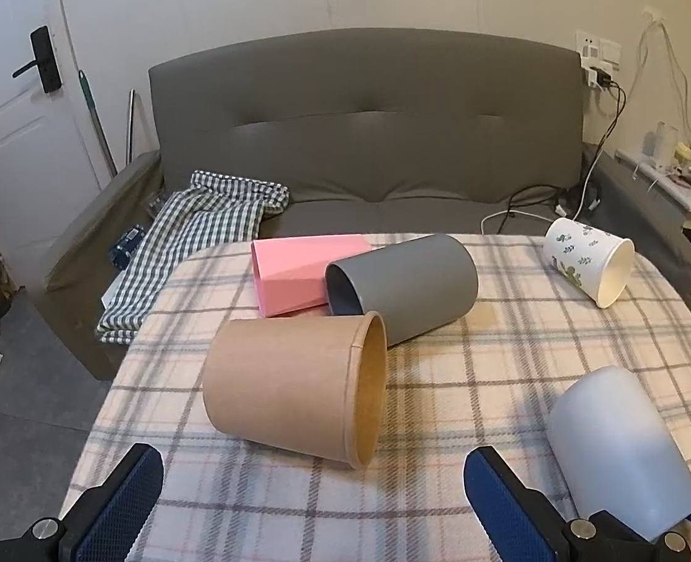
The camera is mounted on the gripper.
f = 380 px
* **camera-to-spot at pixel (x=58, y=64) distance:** 0.832 m
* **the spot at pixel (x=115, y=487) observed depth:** 0.070 m
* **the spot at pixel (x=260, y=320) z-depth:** 0.211 m
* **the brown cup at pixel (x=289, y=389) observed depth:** 0.173 m
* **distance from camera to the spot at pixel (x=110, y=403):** 0.249 m
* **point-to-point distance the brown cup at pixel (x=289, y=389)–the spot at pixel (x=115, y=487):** 0.108 m
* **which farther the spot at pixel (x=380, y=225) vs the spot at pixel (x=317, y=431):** the spot at pixel (x=380, y=225)
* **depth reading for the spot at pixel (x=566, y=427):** 0.174 m
